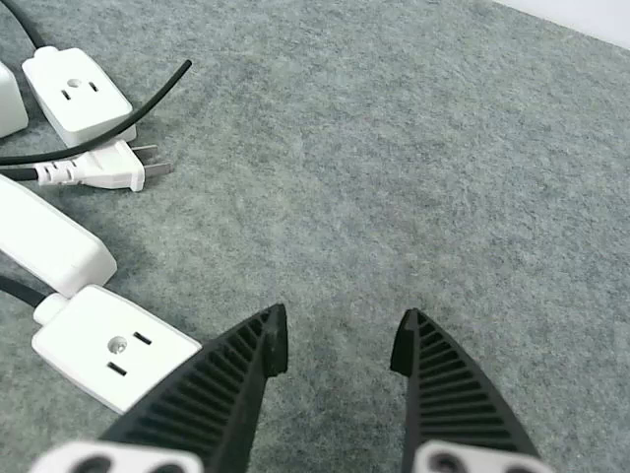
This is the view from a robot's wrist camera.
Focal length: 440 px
distant one of point x=376, y=404, the outlet socket at x=113, y=360 = point x=376, y=404
point x=135, y=180-point x=43, y=204 closer to camera = point x=43, y=204
camera depth of point x=47, y=22 = 24 centimeters
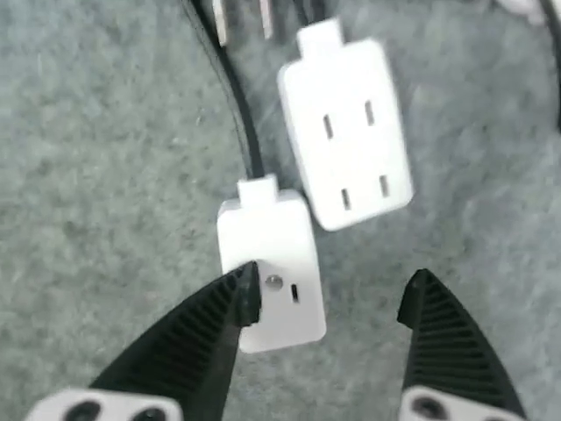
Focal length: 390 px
distant one of point x=546, y=389, point x=529, y=33 = point x=546, y=389
camera depth of the socket at x=273, y=272 = 12 centimeters
